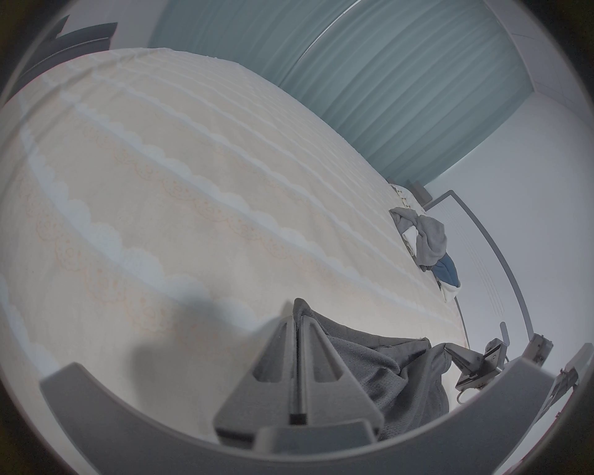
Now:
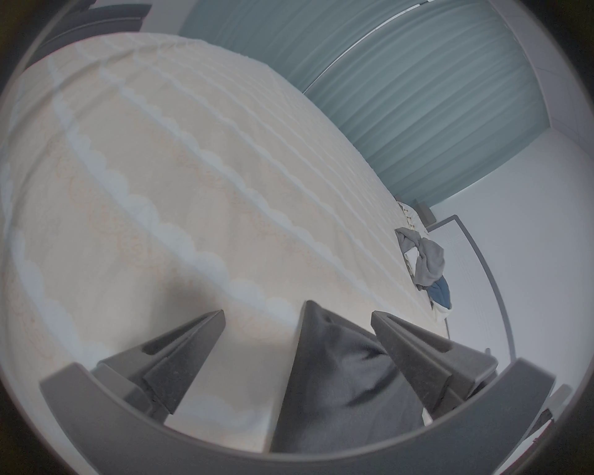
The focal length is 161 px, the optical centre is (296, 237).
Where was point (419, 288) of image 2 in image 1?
[423, 268]
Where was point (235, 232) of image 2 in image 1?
[171, 225]
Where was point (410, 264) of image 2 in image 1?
[409, 244]
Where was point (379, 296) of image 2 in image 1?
[376, 283]
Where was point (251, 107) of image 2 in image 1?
[211, 100]
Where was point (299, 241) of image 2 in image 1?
[259, 228]
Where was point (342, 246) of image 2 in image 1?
[321, 230]
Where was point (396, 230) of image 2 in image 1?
[391, 211]
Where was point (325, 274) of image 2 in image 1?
[297, 264]
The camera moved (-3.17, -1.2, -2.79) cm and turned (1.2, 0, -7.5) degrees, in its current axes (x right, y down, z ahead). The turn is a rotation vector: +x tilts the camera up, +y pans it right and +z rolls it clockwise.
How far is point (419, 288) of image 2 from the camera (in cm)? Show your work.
Match in image 1: (423, 268)
Lens distortion: too large to triangulate
Depth by eye ≈ 46.2 cm
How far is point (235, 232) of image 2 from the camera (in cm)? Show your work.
Match in image 1: (171, 225)
Lens distortion: too large to triangulate
Depth by eye ≈ 11.2 cm
